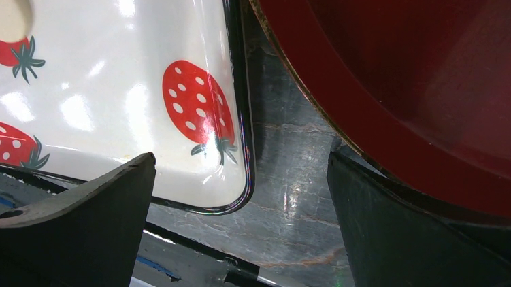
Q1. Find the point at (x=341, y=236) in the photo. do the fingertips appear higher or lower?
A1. higher

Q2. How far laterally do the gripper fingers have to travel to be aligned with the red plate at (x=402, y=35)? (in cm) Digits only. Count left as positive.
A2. -5.8

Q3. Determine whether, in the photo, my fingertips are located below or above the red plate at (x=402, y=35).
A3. below

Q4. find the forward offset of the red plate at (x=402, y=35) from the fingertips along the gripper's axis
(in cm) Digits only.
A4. 1.0

